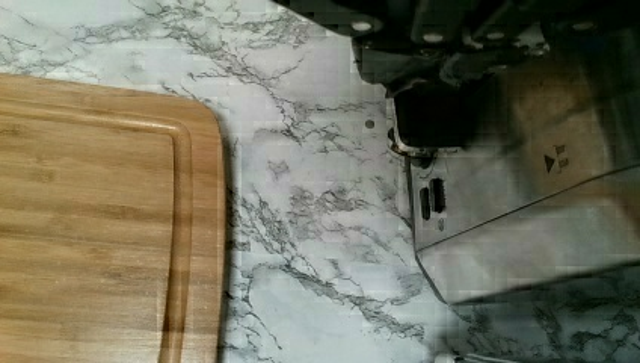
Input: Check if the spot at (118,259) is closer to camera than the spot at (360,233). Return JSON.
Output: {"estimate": true}
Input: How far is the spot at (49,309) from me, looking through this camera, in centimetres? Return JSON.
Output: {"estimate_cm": 22.1}
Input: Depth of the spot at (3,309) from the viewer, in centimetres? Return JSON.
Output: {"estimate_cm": 21.8}
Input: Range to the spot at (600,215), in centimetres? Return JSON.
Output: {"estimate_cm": 12.9}
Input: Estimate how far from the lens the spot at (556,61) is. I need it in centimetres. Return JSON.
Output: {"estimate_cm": 13.9}
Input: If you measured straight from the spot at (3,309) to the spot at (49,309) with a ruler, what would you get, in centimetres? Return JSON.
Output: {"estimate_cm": 2.0}
